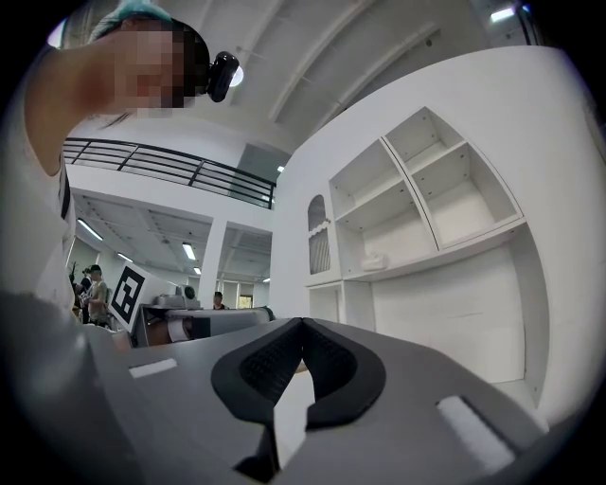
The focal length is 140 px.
**Estimate depth: the spot at (x=409, y=227).**
63.1 cm from the camera.

**Depth estimate for the spot at (x=276, y=364), please.**
Depth: 6.8 cm.

**What distance separates the spot at (x=308, y=154) from the spot at (x=315, y=368)?**
Estimated: 227.0 cm.

